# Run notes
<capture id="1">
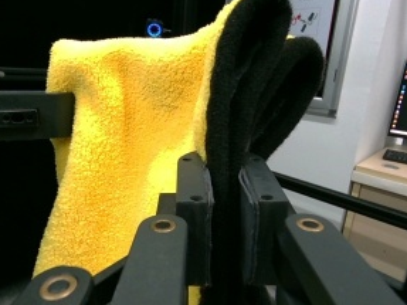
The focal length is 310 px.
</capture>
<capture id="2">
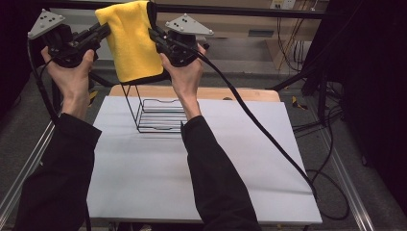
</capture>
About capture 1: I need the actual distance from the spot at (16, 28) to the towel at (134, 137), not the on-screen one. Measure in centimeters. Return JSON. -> {"answer_cm": 108.7}
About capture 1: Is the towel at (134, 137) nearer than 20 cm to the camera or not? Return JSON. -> {"answer": true}
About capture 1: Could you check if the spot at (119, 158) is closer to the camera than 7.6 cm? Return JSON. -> {"answer": false}
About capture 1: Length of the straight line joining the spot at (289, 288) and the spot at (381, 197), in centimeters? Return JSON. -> {"answer_cm": 130.2}
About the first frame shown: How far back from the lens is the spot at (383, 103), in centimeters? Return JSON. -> {"answer_cm": 134.0}
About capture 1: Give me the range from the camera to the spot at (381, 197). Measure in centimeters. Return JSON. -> {"answer_cm": 118.6}
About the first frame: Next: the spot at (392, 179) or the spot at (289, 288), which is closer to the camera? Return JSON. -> {"answer": "spot at (289, 288)"}
